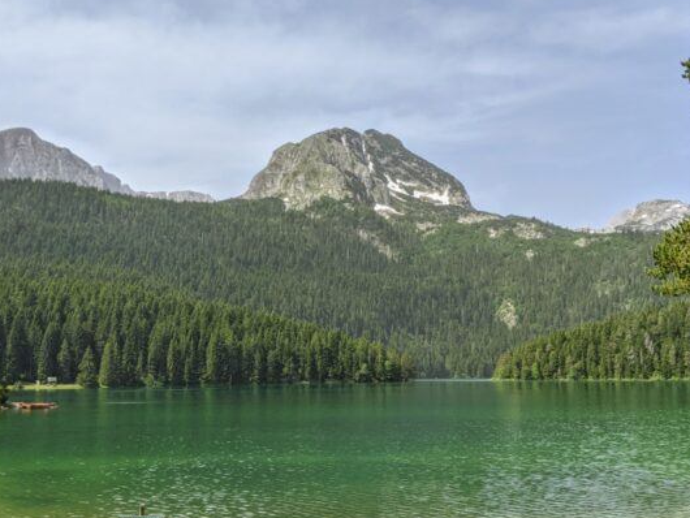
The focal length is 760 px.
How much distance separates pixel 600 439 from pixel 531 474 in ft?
85.9

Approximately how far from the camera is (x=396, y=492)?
145ft

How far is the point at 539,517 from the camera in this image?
3625 cm

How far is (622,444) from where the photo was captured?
69.0 meters

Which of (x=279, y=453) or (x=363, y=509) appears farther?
(x=279, y=453)

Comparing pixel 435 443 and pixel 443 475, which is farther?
pixel 435 443

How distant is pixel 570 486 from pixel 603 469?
339 inches

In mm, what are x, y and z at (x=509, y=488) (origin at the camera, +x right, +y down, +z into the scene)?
(9969, 13888, 45365)

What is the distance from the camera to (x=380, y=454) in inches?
2516

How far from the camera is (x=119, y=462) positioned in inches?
2394

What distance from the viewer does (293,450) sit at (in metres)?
68.7

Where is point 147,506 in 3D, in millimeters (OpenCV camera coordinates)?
(-10528, 13312, 41613)

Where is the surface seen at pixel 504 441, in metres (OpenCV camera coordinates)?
(15.88, 18.18, 74.61)

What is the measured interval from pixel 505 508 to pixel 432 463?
19.2m

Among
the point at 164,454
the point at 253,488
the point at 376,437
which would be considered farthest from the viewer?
the point at 376,437

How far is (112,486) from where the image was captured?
1914 inches

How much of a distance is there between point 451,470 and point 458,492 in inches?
388

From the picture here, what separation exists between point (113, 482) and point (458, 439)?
38807 mm

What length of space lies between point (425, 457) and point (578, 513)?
84.4 ft

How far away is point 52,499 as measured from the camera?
142 ft

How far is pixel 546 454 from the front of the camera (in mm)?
62576

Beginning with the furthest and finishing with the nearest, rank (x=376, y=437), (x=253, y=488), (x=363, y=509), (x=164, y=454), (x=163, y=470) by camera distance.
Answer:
(x=376, y=437), (x=164, y=454), (x=163, y=470), (x=253, y=488), (x=363, y=509)

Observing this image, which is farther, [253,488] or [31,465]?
[31,465]
